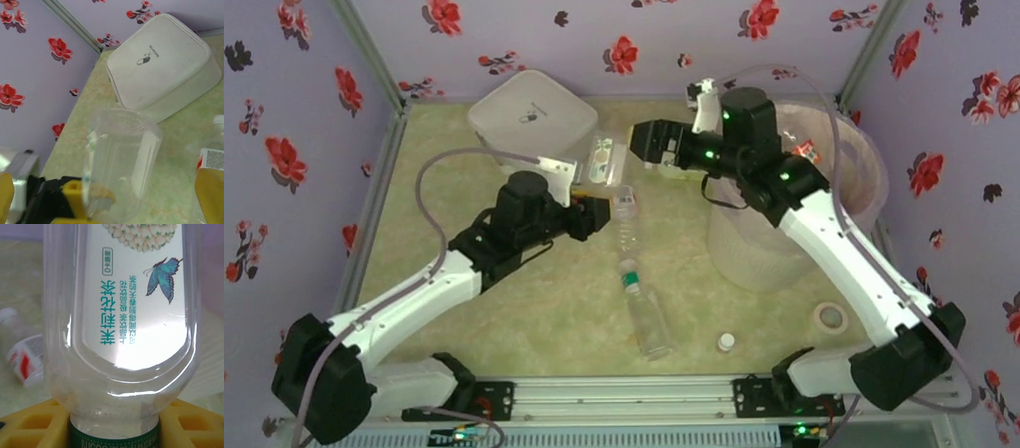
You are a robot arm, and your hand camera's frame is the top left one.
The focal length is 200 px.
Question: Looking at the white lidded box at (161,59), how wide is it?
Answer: 22.6 cm

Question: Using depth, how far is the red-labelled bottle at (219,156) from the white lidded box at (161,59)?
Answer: 24.5 cm

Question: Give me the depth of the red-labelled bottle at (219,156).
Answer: 31.1 cm

